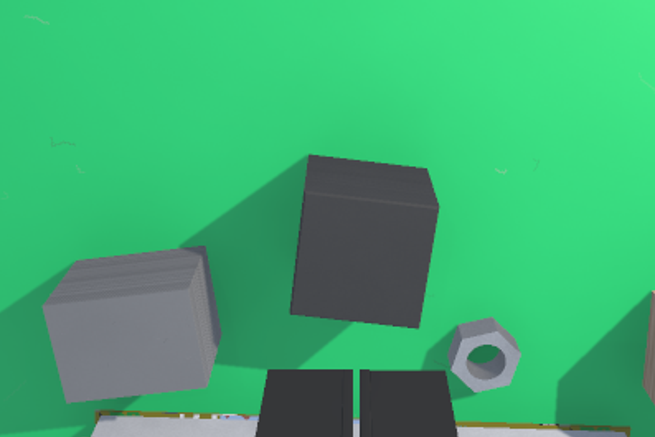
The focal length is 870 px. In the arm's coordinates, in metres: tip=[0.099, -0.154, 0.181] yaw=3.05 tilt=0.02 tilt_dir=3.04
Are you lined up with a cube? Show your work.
Cube: at (363, 241)
Spot straight below the gripper: (351, 227)
Offset right in the picture ≈ 0.003 m
Offset up in the picture ≈ -0.004 m
Picture right, in the arm's axes = (cos(yaw), sin(yaw)) = (cos(3.05), sin(3.05)) = (-0.996, 0.091)
Picture up, in the arm's axes = (-sin(yaw), cos(yaw)) = (-0.091, -0.996)
Move = offset right × picture right + offset up × picture up = 0.003 × (-0.996, 0.091) + (-0.004) × (-0.091, -0.996) = (-0.003, 0.004) m
New position = tip + move = (0.099, -0.154) + (-0.003, 0.004) = (0.096, -0.150) m
Length of the move = √((-0.003)² + 0.004²) = 0.005 m
Lined up (within 0.02 m)? 0.005 < 0.02, so yes
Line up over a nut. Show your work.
Nut: at (490, 370)
Spot straight below the gripper: (351, 227)
Offset right in the picture ≈ 0.045 m
Offset up in the picture ≈ -0.060 m
Picture right, in the arm's axes = (cos(yaw), sin(yaw)) = (cos(3.05), sin(3.05)) = (-0.996, 0.091)
Picture up, in the arm's axes = (-sin(yaw), cos(yaw)) = (-0.091, -0.996)
Move = offset right × picture right + offset up × picture up = 0.045 × (-0.996, 0.091) + (-0.060) × (-0.091, -0.996) = (-0.039, 0.064) m
New position = tip + move = (0.099, -0.154) + (-0.039, 0.064) = (0.060, -0.090) m
Length of the move = √((-0.039)² + 0.064²) = 0.075 m
Lined up before the move (within 0.02 m)? 0.075 ≥ 0.02, so no
